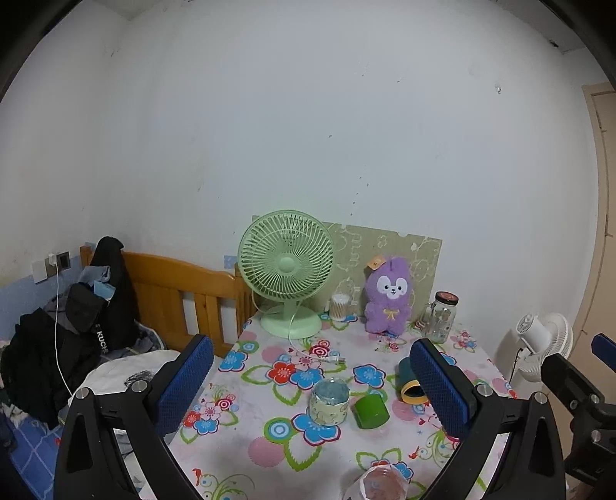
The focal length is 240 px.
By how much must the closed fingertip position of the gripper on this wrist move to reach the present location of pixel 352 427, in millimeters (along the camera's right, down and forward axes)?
(73, 239, 206)

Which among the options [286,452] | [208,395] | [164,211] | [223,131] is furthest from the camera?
[164,211]

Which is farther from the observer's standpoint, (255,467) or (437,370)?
(255,467)

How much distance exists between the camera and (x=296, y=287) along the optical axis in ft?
1.726

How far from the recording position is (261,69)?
0.546 m

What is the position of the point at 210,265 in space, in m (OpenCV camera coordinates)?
(-0.333, -0.010, 0.747)

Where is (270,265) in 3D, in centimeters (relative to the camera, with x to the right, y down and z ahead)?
(-8.3, -0.6, 50.0)

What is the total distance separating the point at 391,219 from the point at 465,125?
0.433m

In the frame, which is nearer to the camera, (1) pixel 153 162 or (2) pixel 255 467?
(2) pixel 255 467

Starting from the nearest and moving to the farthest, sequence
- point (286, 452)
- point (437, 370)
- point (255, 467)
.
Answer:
point (437, 370) → point (255, 467) → point (286, 452)

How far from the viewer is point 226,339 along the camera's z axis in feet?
2.666

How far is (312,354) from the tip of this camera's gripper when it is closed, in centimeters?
44.3

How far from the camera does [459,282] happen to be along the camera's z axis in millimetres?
692

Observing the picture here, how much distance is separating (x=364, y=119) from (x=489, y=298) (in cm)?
75.9

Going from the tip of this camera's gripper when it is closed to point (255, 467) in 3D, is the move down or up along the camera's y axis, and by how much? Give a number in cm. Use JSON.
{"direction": "down", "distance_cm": 25.2}

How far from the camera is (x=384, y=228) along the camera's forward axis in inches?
26.54

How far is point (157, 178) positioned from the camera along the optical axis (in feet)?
2.214

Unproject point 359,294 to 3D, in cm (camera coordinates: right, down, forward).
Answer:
(15.4, 8.4, 73.3)

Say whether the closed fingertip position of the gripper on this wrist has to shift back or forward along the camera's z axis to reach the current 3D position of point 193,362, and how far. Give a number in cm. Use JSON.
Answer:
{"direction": "back", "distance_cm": 4.6}

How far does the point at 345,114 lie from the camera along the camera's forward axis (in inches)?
22.93

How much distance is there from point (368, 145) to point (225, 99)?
48.1 centimetres

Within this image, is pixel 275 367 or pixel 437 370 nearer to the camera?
pixel 437 370

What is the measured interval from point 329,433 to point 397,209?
1.971 ft

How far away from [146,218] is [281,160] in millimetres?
552

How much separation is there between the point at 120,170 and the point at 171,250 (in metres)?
0.435

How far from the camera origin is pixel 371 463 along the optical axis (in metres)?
0.261

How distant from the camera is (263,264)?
0.505 metres
